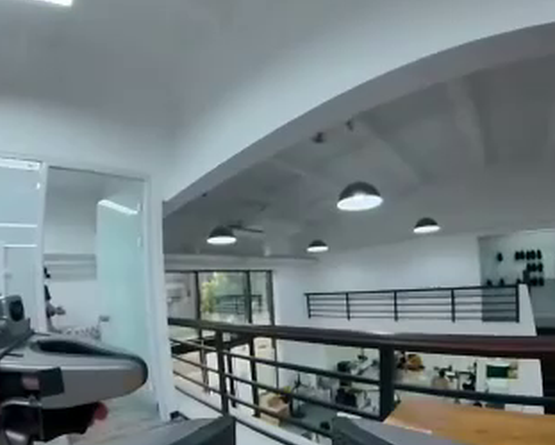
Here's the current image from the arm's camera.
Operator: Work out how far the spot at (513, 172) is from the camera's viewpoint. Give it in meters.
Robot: Roughly 4.86 m from the viewpoint.
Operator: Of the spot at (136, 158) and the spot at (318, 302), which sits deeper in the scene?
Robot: The spot at (318, 302) is deeper.
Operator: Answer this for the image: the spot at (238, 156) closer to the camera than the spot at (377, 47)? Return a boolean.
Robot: False
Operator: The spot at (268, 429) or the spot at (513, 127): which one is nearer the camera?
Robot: The spot at (268, 429).
